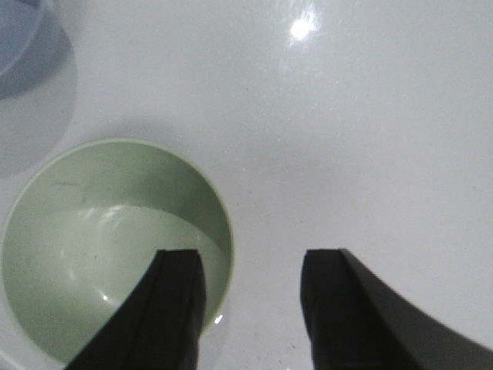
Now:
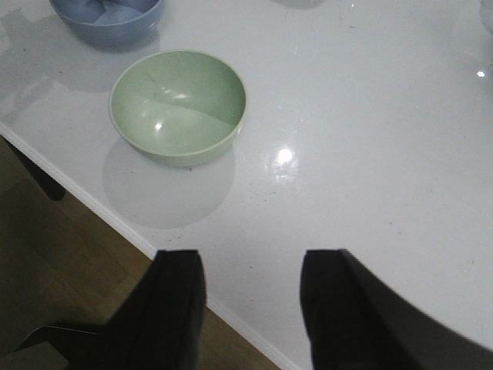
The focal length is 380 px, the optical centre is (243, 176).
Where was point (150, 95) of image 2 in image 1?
[74, 205]
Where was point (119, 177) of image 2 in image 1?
hidden
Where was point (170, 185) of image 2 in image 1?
hidden
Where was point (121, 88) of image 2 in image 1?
[10, 236]
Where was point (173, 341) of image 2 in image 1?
on the gripper
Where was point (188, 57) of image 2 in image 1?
[122, 144]
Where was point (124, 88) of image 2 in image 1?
[17, 232]
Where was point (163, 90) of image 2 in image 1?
[96, 190]
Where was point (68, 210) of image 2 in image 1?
hidden
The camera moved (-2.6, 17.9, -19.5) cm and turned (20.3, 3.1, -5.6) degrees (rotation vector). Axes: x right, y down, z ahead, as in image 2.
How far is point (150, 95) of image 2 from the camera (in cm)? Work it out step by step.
Match in image 1: (74, 205)
Lens distortion: small
Corrected for the turn = (74, 205) rotated by (-20.3, -3.1, 5.6) degrees = (23, 332)
Parallax in y = 332 - 95 = 237 px
Pixels from centre = 332 - 176 = 156 px
Depth = (focal length * move down - pixels from centre * move ahead) / parallax = (380 * 17.9 - 156 * (-19.5)) / 237 = (6802 - (-3042)) / 237 = 9844 / 237 = 41.5 cm
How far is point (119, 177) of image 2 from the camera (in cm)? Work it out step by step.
Match in image 1: hidden, so can't triangulate
Depth ≈ 39.6 cm
